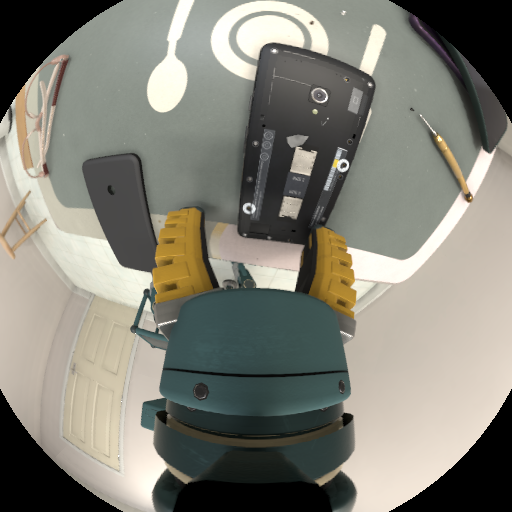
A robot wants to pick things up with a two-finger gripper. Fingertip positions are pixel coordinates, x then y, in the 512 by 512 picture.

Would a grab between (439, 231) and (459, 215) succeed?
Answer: No

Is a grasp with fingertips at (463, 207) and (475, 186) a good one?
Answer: No

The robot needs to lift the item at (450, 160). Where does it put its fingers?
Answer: [[445, 175], [457, 154]]

